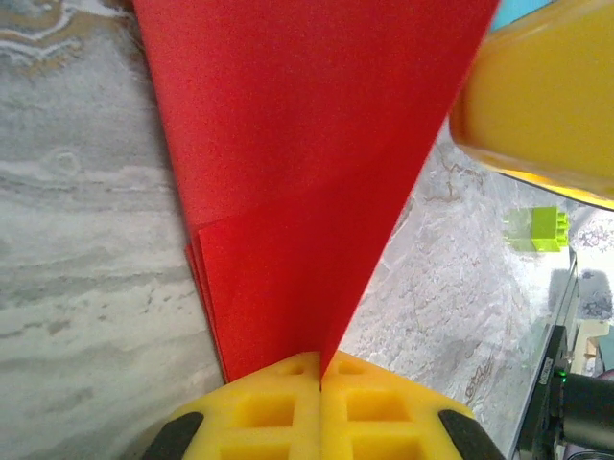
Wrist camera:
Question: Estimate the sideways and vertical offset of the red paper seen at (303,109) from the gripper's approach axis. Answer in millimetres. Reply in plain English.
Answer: To line the gripper up with the red paper seen at (303,109) in its own frame, it should move 3 millimetres to the left and 60 millimetres up.

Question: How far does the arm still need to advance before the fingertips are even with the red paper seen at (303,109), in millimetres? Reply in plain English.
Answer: Measured along the approach axis, the fingertips are short of the red paper seen at (303,109) by 16 millimetres.

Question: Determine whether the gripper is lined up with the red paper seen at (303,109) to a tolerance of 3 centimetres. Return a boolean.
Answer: False

